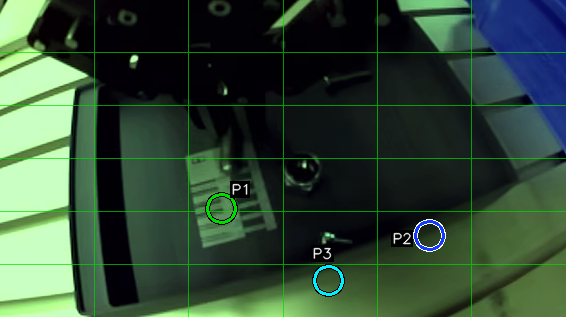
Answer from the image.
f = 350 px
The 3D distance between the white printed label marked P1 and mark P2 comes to ten centimetres.
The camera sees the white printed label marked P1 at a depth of sixteen centimetres.
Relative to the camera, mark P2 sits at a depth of sixteen centimetres.
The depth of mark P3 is fifteen centimetres.
